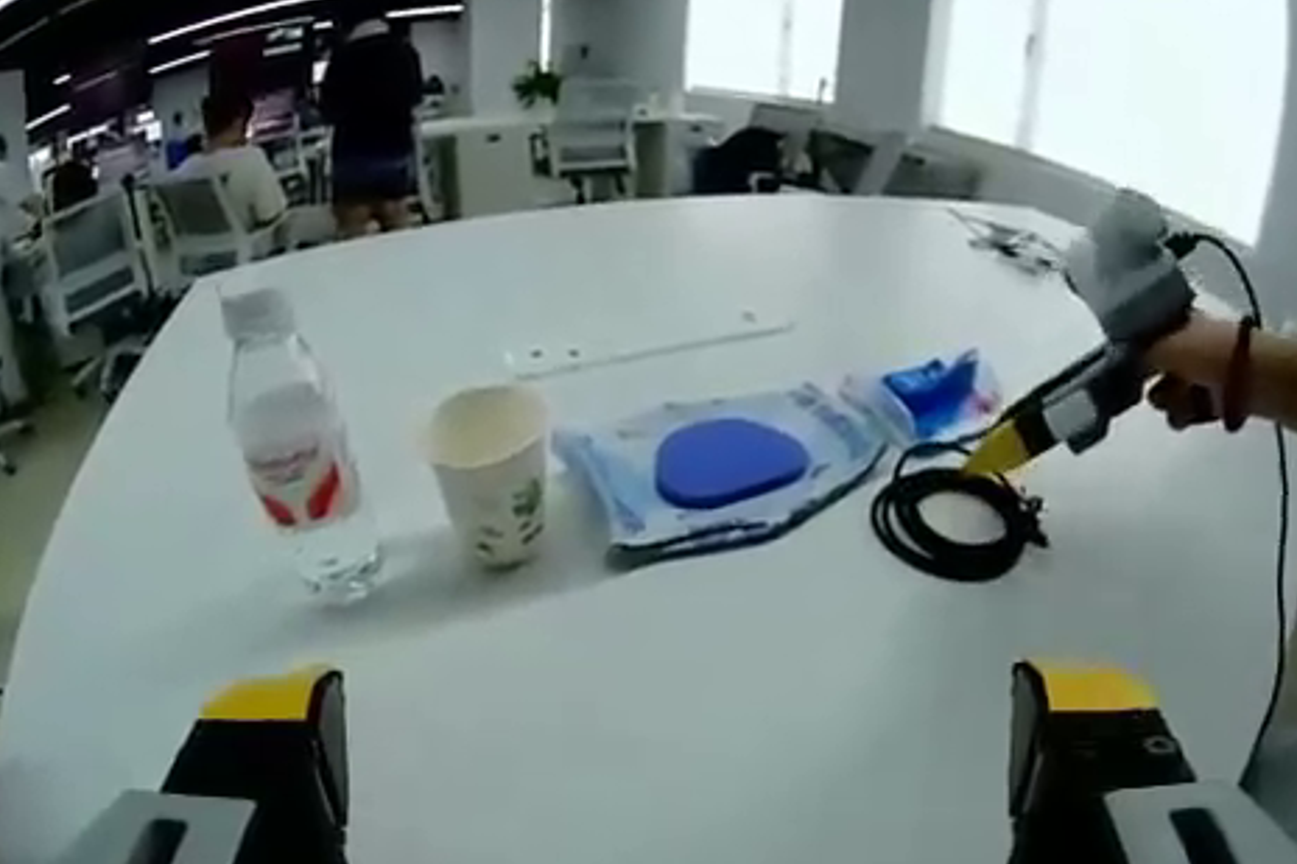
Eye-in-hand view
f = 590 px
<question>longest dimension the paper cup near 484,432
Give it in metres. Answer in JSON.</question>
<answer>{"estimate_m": 0.096}</answer>
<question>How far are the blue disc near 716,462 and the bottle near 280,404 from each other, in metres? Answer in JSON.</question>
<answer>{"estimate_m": 0.262}</answer>
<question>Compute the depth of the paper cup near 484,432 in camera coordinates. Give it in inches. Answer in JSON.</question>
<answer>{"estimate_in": 12.6}</answer>
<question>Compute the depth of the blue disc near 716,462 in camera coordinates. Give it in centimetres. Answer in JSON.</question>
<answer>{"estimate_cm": 38.4}</answer>
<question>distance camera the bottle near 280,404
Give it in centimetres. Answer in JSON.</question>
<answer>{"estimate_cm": 21.8}</answer>
